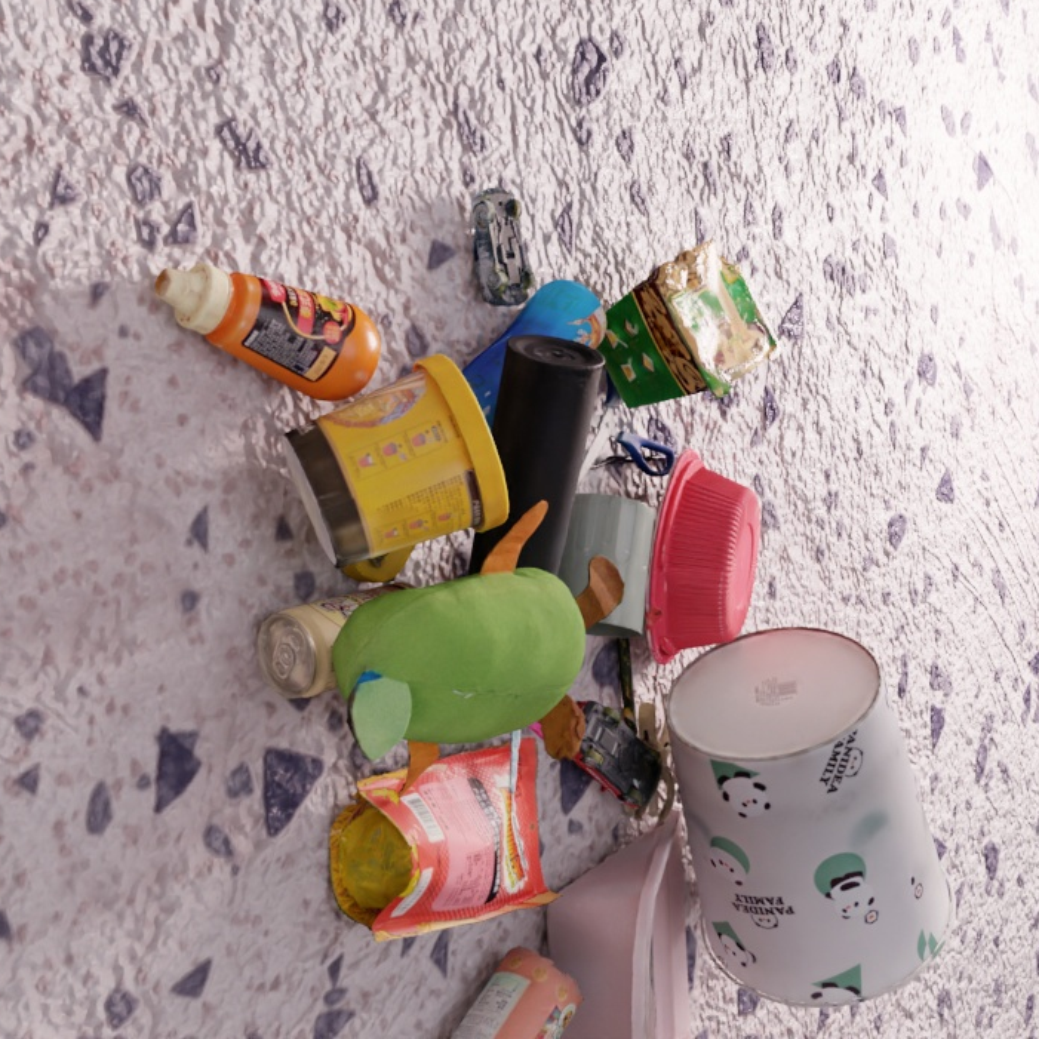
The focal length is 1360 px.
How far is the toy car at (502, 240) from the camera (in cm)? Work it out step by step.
Edge pixels: (488, 188), (509, 307)
True size ≈ 9.2 cm
Size in the image = √((509 − 488)² + (307 − 188)²) = 121 px
Distance from the camera = focal length × true size / size in the image = 1360 × 9.2 / 121 = 103.4 cm
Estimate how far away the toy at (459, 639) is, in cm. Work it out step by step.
Edge pixels: (348, 615), (607, 615)
True size ≈ 17.0 cm
Size in the image = 607 − 348 = 259 px
Distance from the camera = focal length × true size / size in the image = 1360 × 17.0 / 259 = 89.3 cm
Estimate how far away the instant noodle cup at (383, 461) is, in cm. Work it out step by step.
Edge pixels: (303, 505), (492, 436)
True size ≈ 12.9 cm
Size in the image = √((492 − 303)² + (505 − 436)²) = 201 px
Distance from the camera = focal length × true size / size in the image = 1360 × 12.9 / 201 = 87.3 cm
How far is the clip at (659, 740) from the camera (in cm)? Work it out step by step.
Edge pixels: (655, 700), (653, 818)
True size ≈ 10.4 cm
Size in the image = √((655 − 653)² + (818 − 700)²) = 118 px
Distance from the camera = focal length × true size / size in the image = 1360 × 10.4 / 118 = 119.9 cm
